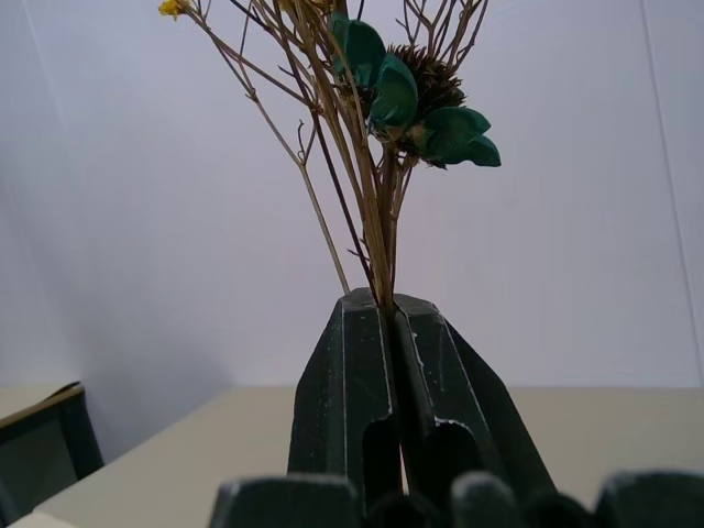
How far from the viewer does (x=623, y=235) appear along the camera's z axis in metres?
0.521

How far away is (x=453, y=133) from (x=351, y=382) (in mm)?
60

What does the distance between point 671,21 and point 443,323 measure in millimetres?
571

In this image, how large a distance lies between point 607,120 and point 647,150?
55mm

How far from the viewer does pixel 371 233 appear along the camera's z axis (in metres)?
0.092

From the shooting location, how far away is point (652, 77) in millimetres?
476

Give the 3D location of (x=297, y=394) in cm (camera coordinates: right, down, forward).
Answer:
(-0.7, 2.0, 6.6)

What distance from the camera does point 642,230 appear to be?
0.510 meters

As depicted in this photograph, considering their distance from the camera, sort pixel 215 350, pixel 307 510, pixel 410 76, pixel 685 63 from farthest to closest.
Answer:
pixel 215 350
pixel 685 63
pixel 410 76
pixel 307 510

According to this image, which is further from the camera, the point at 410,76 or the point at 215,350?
the point at 215,350

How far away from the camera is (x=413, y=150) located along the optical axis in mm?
96

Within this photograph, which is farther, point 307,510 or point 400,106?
point 400,106

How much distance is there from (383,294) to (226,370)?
86.1cm

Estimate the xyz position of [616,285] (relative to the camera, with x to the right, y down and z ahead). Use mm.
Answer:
(334, 27, 535)

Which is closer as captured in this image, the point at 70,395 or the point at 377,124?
the point at 377,124

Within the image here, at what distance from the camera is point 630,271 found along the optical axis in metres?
0.525

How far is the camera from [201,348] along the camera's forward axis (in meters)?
0.905

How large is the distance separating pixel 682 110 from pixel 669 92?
0.024 metres

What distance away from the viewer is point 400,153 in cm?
10.0

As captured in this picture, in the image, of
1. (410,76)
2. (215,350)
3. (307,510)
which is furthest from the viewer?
(215,350)

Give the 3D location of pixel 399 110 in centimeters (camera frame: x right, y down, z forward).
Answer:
(1.1, -3.3, 9.3)

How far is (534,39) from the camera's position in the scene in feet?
1.700
